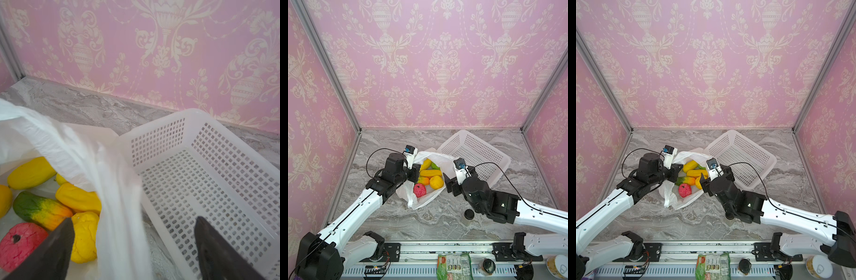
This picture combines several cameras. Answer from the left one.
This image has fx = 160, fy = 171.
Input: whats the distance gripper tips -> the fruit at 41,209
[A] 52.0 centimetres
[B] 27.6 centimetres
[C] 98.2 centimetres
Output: B
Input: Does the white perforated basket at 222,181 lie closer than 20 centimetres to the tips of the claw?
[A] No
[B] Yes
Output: A
